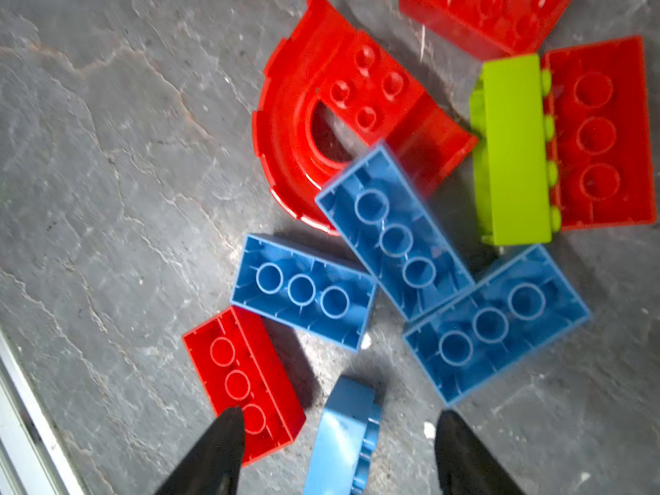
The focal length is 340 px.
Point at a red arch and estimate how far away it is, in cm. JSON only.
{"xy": [312, 130], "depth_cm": 16.2}
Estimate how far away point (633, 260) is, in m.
0.141
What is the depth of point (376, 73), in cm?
14.5
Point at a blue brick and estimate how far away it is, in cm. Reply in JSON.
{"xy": [338, 463], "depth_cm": 13.9}
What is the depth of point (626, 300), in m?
0.142
